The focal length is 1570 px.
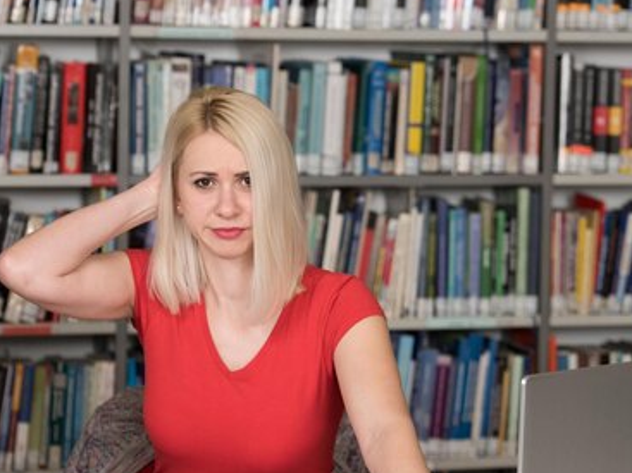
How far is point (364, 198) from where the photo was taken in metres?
3.88

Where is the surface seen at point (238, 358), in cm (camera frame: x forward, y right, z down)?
(248, -12, 19)

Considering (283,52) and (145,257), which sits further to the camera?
(283,52)

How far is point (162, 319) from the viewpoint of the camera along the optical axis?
99.3 inches

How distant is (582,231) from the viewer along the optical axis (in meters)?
3.99

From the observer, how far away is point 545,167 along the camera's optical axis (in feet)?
12.8

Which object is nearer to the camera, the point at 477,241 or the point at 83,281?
the point at 83,281

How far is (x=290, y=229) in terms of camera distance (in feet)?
8.10

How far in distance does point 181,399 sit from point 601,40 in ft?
6.22

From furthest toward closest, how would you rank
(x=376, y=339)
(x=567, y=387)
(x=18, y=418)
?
(x=18, y=418) → (x=376, y=339) → (x=567, y=387)

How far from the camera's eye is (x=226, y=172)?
2.42 meters

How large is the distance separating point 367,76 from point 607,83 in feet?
2.02

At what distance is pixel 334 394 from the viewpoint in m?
2.49

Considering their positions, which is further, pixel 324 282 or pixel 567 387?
pixel 324 282

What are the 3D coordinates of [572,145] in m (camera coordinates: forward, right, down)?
(3.95, 0.64, -0.23)

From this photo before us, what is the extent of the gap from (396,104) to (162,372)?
1.53m

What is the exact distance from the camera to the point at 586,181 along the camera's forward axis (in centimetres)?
393

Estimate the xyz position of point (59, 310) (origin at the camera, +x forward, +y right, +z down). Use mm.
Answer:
(2593, -425, 122)

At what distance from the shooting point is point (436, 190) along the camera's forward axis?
4.13m

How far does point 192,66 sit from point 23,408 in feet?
2.99

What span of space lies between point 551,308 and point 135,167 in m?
1.11

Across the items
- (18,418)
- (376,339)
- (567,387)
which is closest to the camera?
(567,387)

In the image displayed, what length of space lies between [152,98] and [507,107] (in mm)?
874
